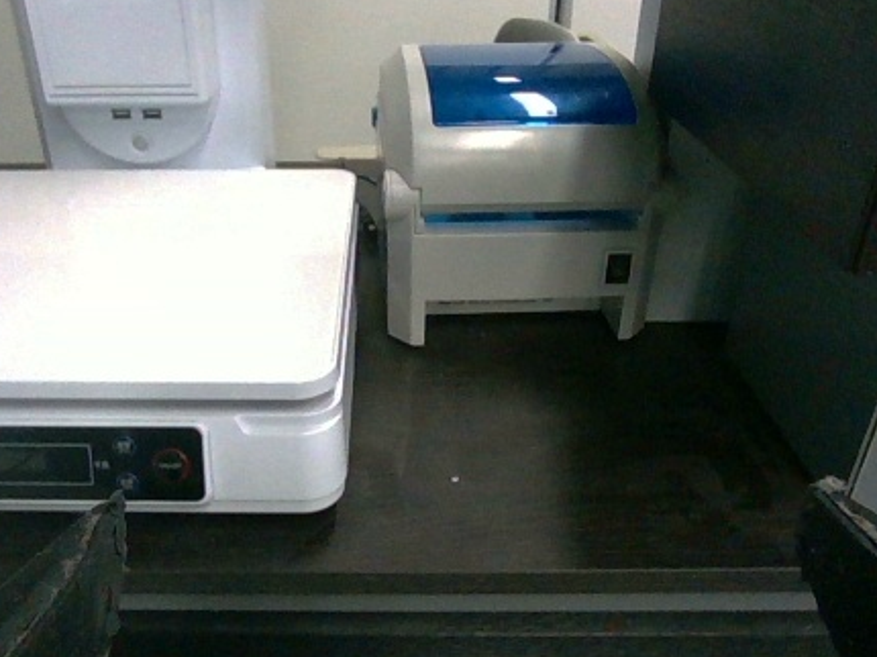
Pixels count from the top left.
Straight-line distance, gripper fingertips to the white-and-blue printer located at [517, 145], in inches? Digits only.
16.5

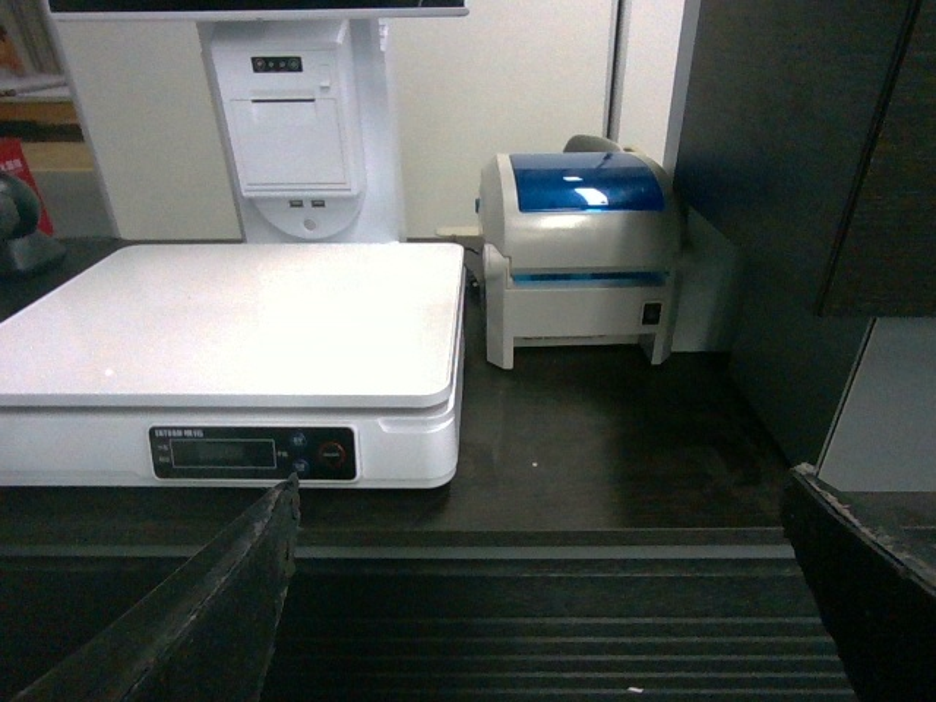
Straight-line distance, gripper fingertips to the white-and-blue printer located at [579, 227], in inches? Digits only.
16.5

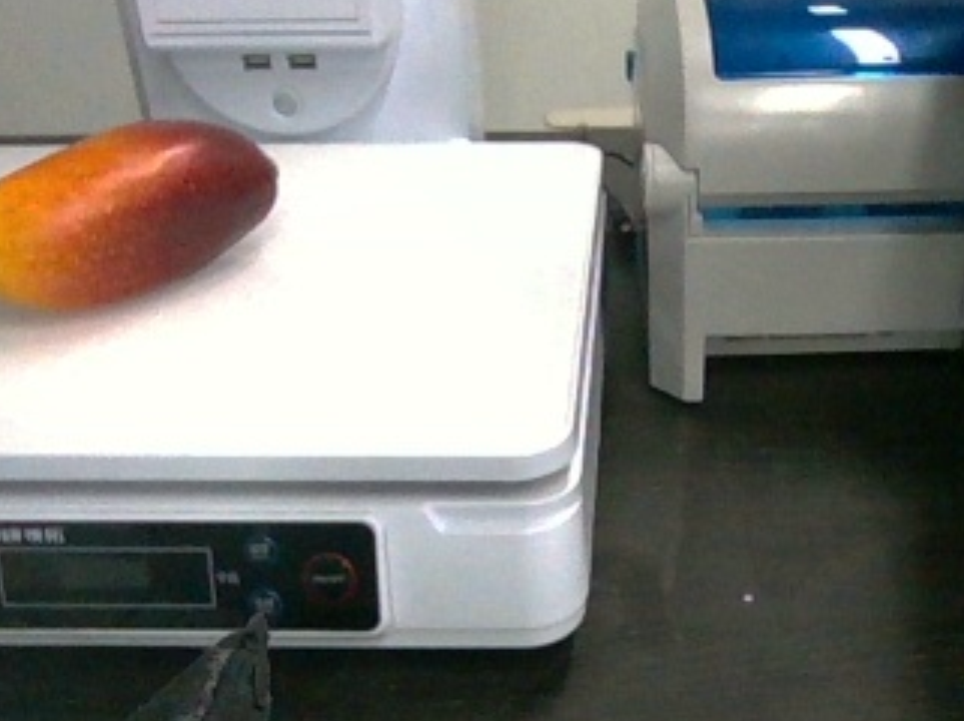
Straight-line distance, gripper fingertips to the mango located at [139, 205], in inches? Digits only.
15.0

